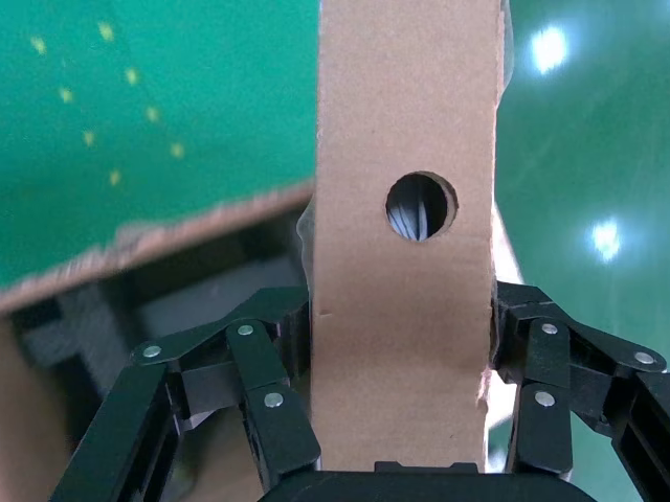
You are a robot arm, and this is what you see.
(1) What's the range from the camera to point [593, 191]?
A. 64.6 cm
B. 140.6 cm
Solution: A. 64.6 cm
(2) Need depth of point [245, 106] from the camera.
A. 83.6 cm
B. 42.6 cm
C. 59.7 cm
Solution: C. 59.7 cm
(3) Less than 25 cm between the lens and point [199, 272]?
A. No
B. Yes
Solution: A. No
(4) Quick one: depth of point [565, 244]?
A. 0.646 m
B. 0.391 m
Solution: A. 0.646 m
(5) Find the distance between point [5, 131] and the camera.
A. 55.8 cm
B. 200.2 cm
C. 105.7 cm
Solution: A. 55.8 cm
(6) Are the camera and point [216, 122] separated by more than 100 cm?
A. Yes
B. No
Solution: B. No
